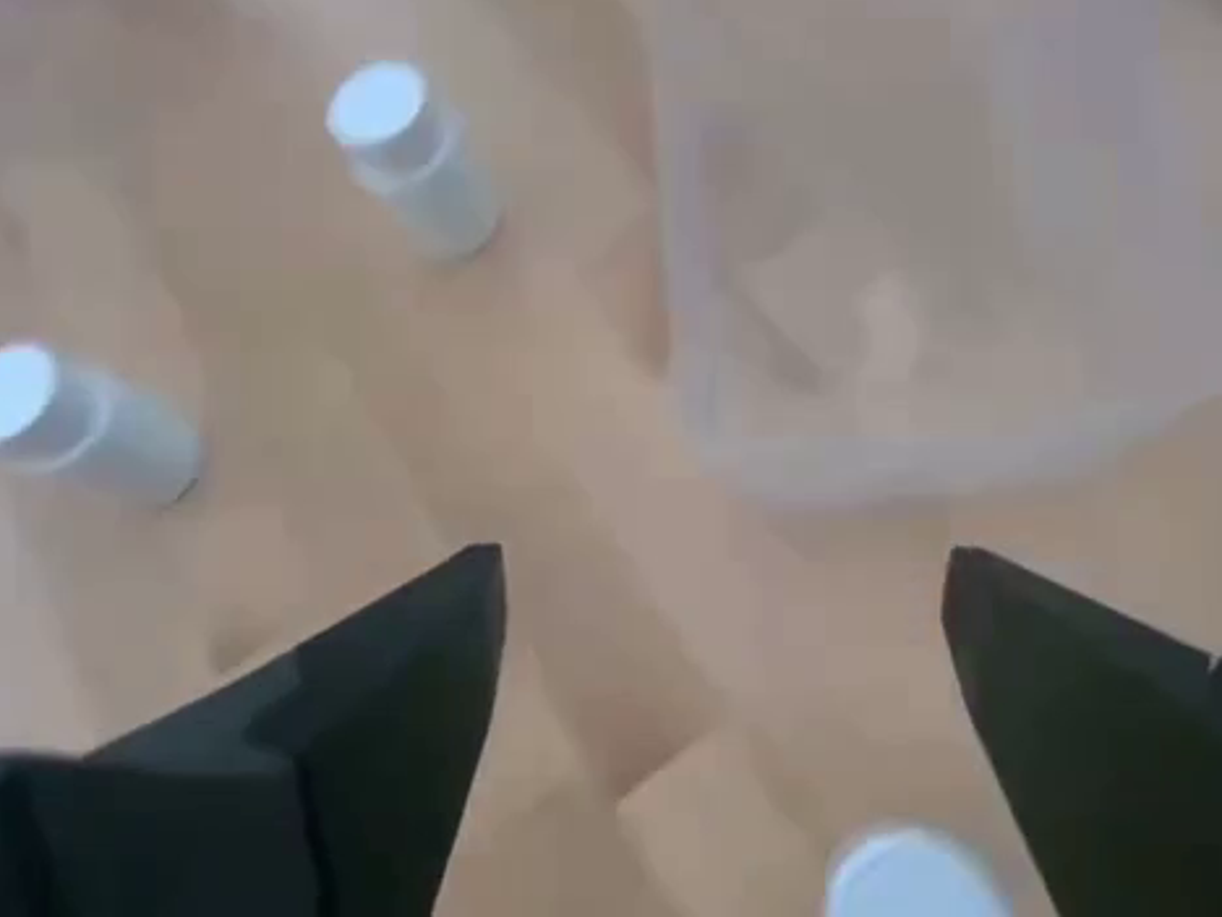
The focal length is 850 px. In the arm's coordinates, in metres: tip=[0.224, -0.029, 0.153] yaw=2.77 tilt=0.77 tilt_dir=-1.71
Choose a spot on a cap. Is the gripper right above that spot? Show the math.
Cap: pixel (382, 116)
Going straight down, the gripper lands at: (805, 709)
Error right in the picture ≈ -0.124 m
Error up in the picture ≈ 0.186 m
Picture right, in the arm's axes = (cos(yaw), sin(yaw)) = (cos(2.77), sin(2.77)) = (-0.932, 0.363)
Picture up, in the arm's axes = (-sin(yaw), cos(yaw)) = (-0.363, -0.932)
Move = error right · picture right + error up · picture up = -0.124 · (-0.932, 0.363) + 0.186 · (-0.363, -0.932) = (0.048, -0.218) m
Goal = tip + move = (0.224, -0.029) + (0.048, -0.218) = (0.272, -0.247) m
Distance to move = √(0.048² + (-0.218)²) = 0.223 m
Lined up (within 0.02 m)? 0.223 ≥ 0.02, so no
